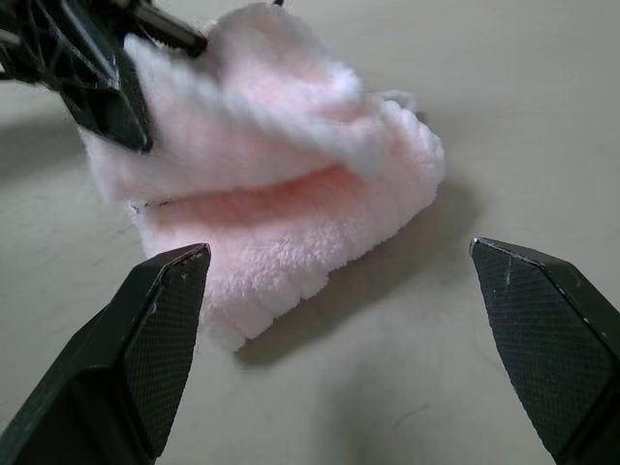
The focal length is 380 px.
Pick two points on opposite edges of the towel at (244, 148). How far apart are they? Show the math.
Physical span ≈ 10.9 cm
Edges: (137, 227), (351, 70)
Span in the image = √((351 - 137)² + (227 - 70)²) = 265 px
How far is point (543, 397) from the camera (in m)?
0.07
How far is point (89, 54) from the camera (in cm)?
11.1
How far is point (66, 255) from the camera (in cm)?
18.9
